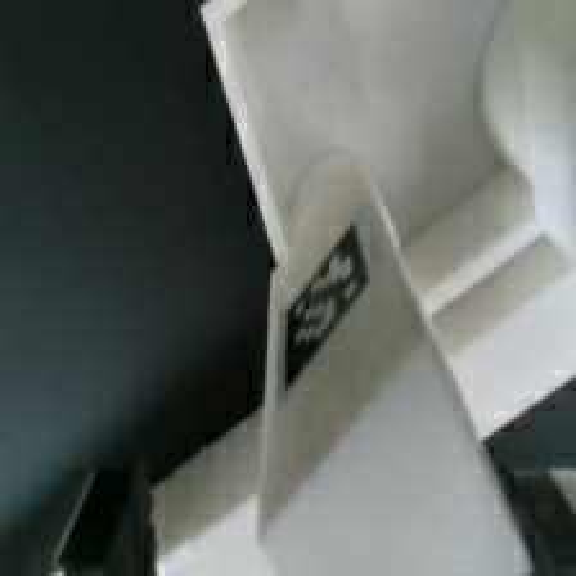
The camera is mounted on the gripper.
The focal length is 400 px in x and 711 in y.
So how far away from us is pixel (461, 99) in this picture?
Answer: I'd estimate 133 millimetres.
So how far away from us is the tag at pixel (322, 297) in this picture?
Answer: I'd estimate 87 millimetres.
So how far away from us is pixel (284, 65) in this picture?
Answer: I'd estimate 130 millimetres.
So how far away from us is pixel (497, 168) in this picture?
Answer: I'd estimate 138 millimetres.
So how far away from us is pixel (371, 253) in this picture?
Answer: I'd estimate 80 millimetres.
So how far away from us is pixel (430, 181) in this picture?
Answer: I'd estimate 139 millimetres.
